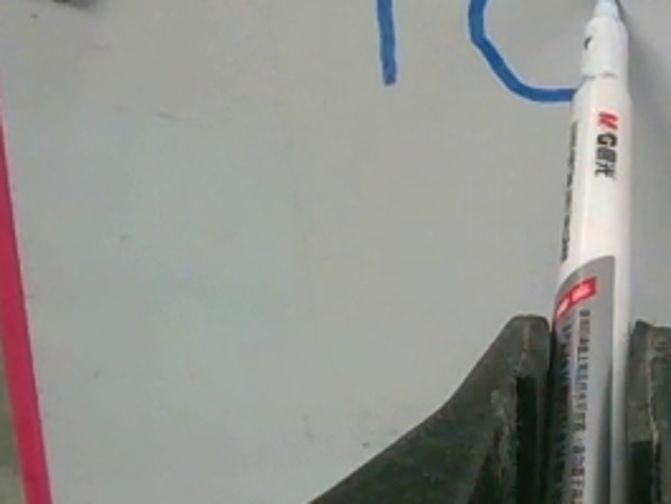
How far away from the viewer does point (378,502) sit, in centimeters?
Maybe 9.2 centimeters.
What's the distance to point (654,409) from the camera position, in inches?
Roughly 4.2 inches from the viewpoint.
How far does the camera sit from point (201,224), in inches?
Looks like 9.7 inches.
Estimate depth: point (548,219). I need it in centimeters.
I'd say 23.5 centimeters.
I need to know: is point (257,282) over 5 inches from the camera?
yes
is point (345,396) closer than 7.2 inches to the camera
no
